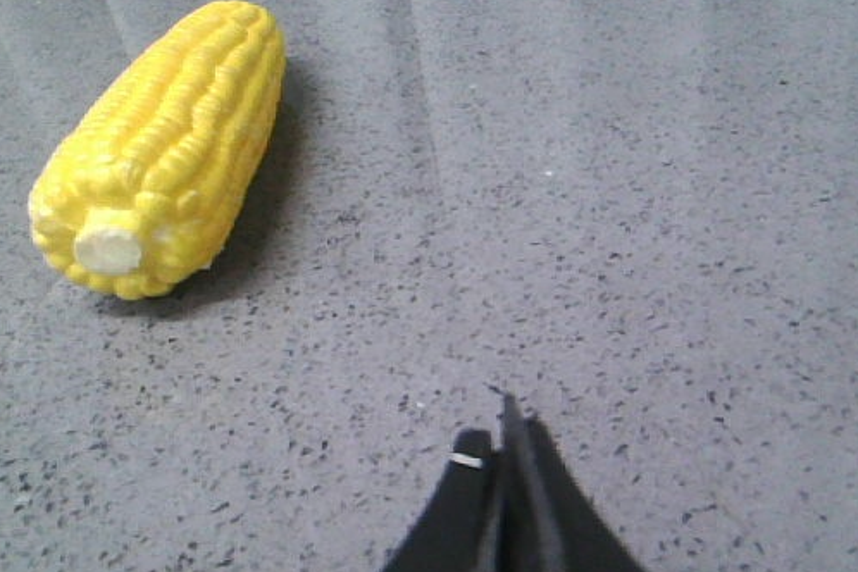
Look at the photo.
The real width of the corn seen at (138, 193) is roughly 1.9 in.
